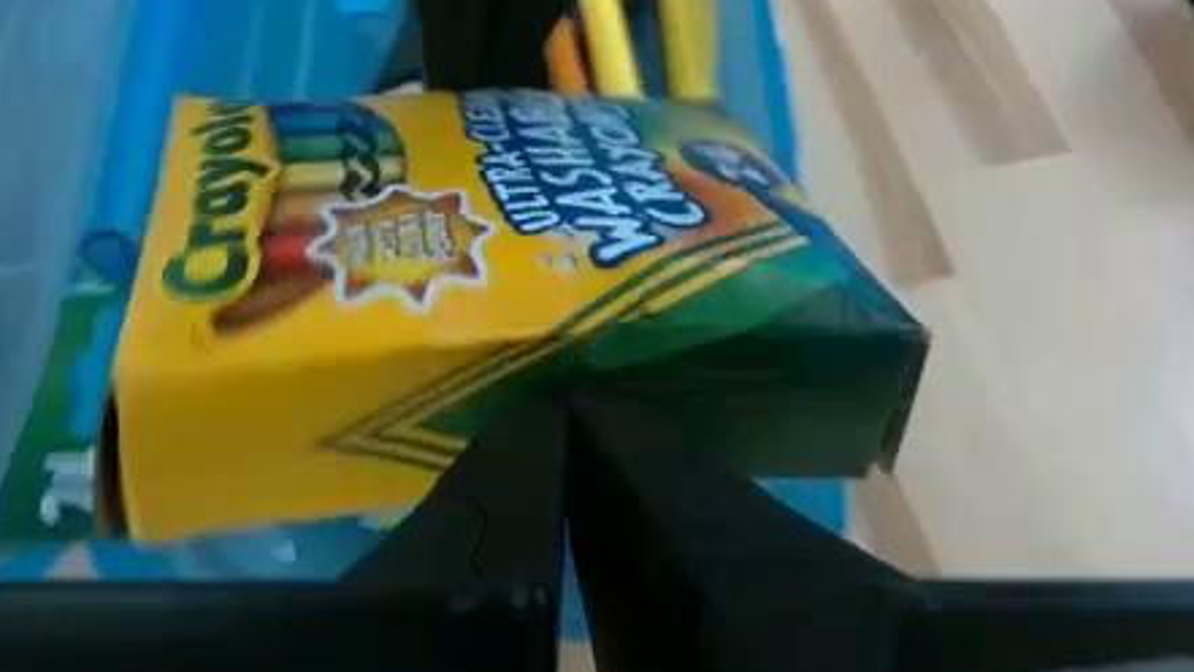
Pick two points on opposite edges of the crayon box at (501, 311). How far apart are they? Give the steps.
Real size ≈ 8.7 cm
Edge pixels: (127, 319), (898, 304)
Apparent size = sqrt((898 - 127)^2 + (319 - 304)^2) = 771 px
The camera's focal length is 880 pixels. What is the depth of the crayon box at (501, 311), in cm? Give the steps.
Depth = focal length * real size / apparent size = 880 * 8.7 / 771 = 9.9 cm
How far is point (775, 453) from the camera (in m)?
0.104
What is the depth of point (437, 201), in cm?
11.1
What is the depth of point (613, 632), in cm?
7.9
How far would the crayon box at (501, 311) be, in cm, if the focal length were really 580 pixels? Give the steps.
Depth = focal length * real size / apparent size = 580 * 8.7 / 771 = 6.5 cm
